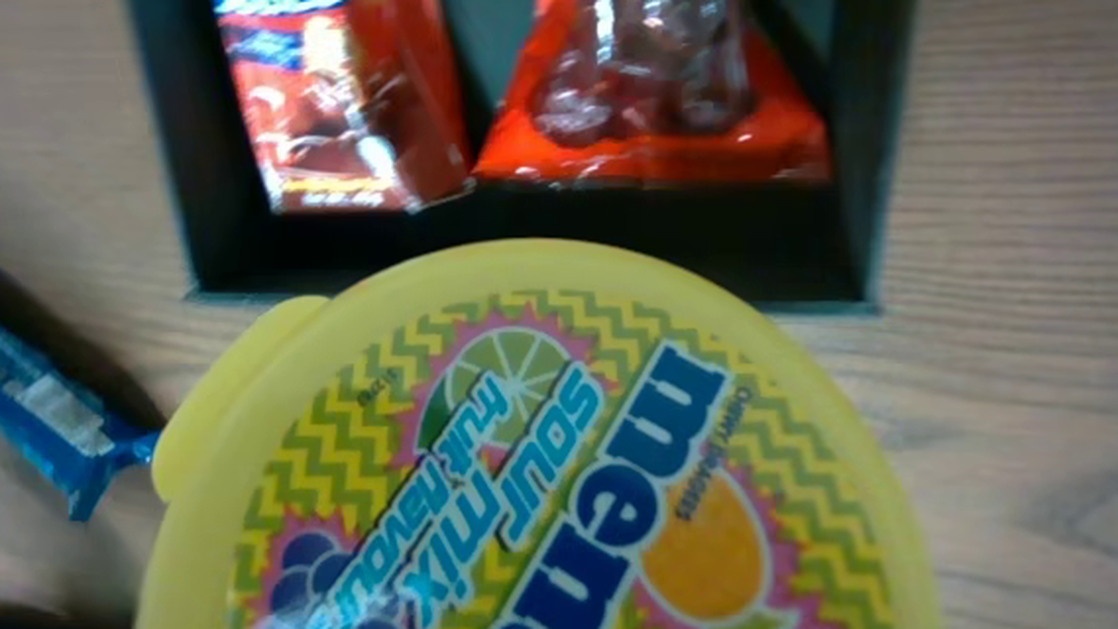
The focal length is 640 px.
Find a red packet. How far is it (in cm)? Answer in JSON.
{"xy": [338, 48], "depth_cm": 17.8}
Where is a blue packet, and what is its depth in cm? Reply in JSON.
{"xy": [81, 445], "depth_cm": 29.6}
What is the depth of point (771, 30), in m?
0.20
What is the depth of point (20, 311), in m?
0.32
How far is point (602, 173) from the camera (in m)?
0.20
